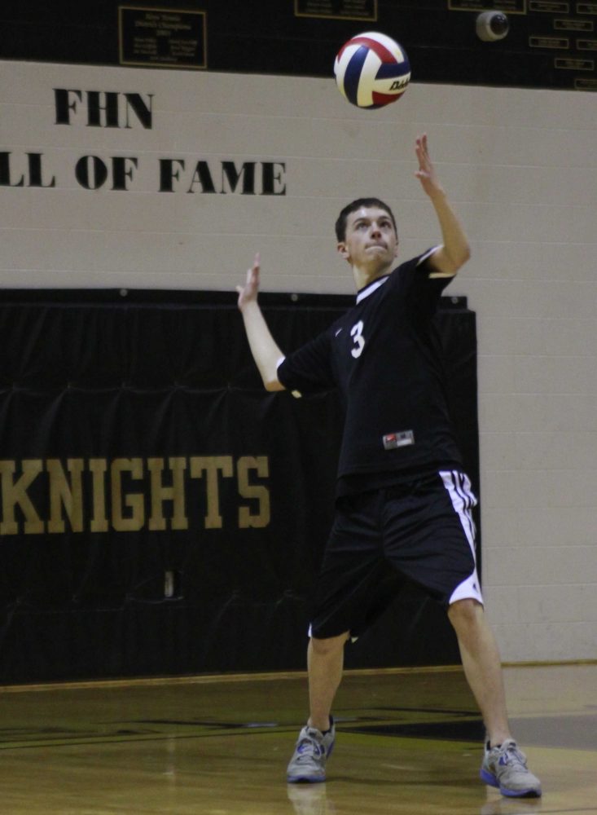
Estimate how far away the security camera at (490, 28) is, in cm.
1834.4
